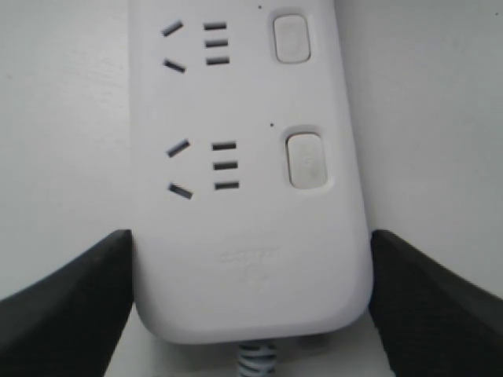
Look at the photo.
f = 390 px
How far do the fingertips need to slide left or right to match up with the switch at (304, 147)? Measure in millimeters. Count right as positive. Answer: 15
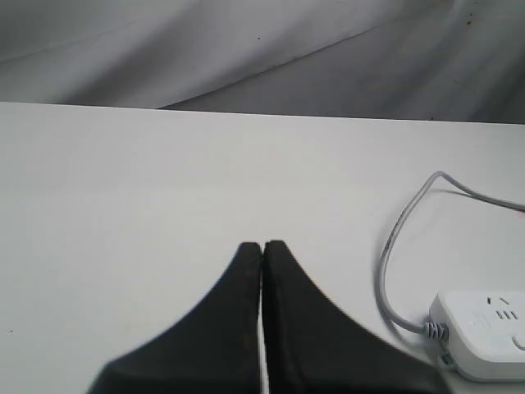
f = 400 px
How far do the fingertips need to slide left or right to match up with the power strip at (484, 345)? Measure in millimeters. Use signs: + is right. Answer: 159
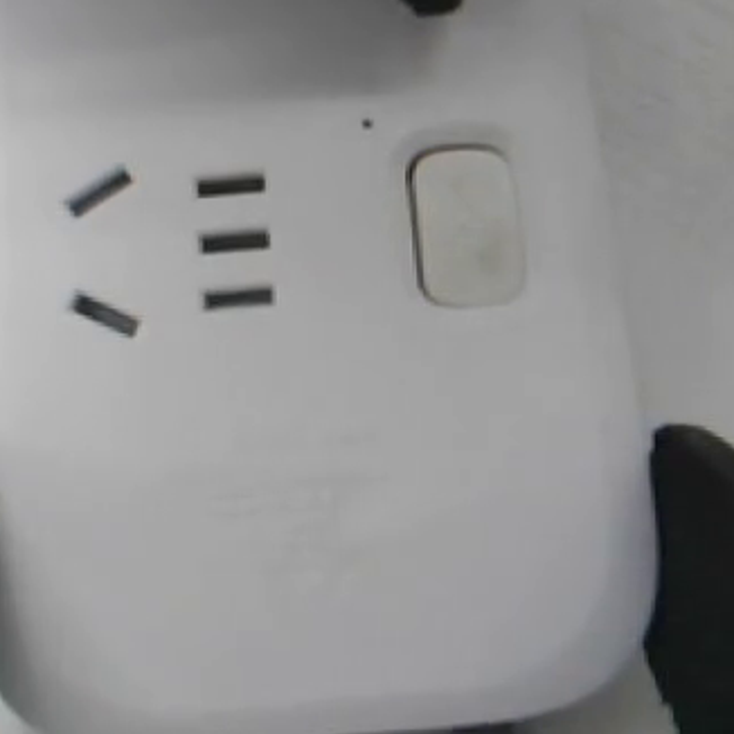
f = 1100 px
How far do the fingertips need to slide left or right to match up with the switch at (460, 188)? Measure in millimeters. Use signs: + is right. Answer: 14
